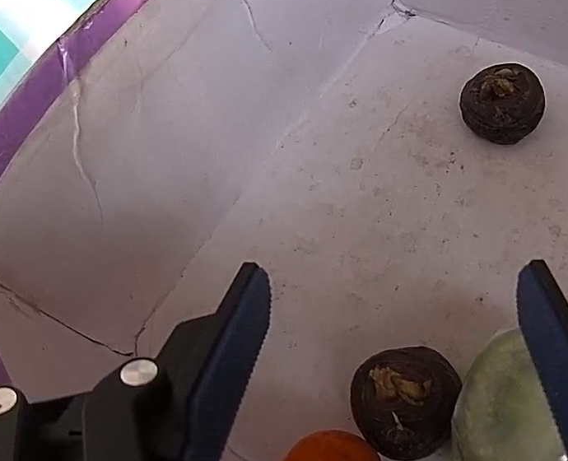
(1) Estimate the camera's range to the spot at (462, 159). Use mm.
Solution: 217 mm
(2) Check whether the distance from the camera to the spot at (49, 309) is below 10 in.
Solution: yes
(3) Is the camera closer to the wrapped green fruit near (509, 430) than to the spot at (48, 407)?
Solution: no
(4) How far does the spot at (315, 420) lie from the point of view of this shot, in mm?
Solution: 185 mm
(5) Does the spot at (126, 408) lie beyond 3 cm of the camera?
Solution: yes
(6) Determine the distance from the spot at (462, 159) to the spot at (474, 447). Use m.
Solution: 0.13 m
